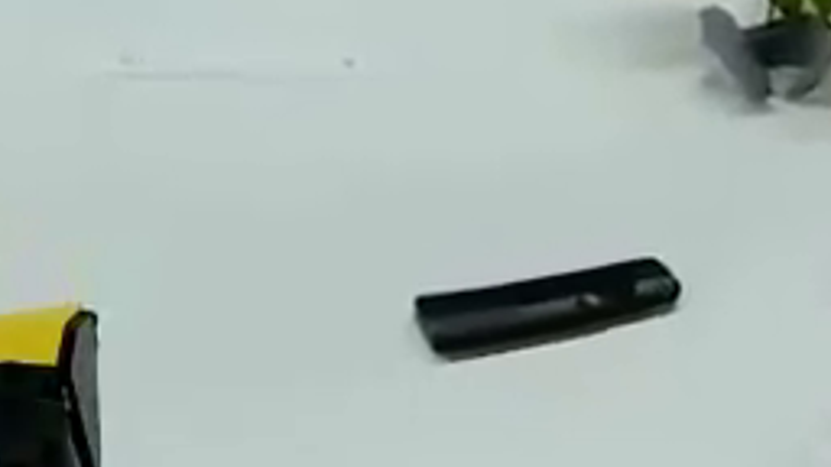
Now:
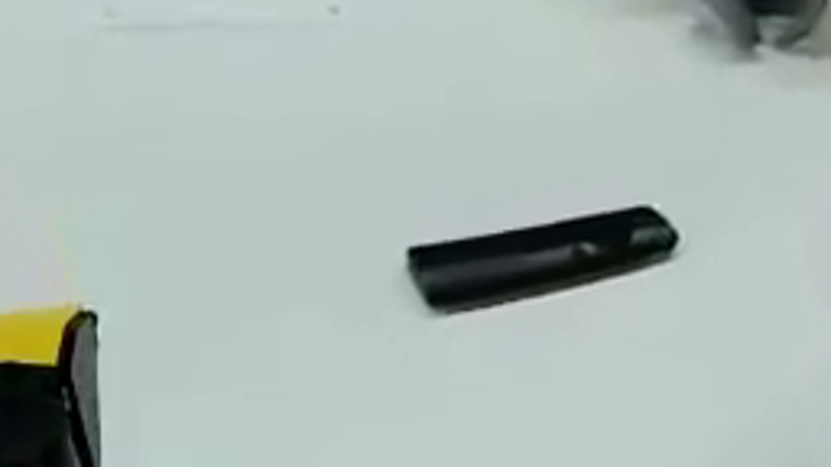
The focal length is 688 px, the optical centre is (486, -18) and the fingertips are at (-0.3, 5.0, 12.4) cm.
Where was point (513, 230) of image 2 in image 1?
[519, 282]
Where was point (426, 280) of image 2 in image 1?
[433, 328]
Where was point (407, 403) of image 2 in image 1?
[411, 446]
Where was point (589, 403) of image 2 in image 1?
[589, 449]
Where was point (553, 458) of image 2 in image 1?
out of view
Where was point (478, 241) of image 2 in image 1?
[485, 291]
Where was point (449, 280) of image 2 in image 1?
[455, 329]
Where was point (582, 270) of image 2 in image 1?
[586, 321]
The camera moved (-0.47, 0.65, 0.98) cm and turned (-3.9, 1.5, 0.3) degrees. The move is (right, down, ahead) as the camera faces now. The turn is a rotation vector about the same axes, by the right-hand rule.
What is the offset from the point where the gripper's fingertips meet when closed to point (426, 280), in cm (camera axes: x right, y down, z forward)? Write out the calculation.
Match in image 1: (433, 328)
Lens distortion: too large to triangulate
Depth ~ 30.1 cm
Right of the camera ~ -2.8 cm
Down from the camera ~ 14.0 cm
From the fingertips = (right, down, depth) - fingertips = (-2.8, 14.0, 30.1) - (-0.3, 5.0, 12.4) = (-2.5, 9.0, 17.7) cm
Is that point where the fingertips would close? no
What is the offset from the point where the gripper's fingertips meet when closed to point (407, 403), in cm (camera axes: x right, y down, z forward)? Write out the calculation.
Match in image 1: (411, 446)
Lens distortion: too large to triangulate
Depth ~ 24.4 cm
Right of the camera ~ -3.3 cm
Down from the camera ~ 17.4 cm
From the fingertips = (right, down, depth) - fingertips = (-3.3, 17.4, 24.4) - (-0.3, 5.0, 12.4) = (-3.0, 12.4, 12.0) cm
Is that point where the fingertips would close? no
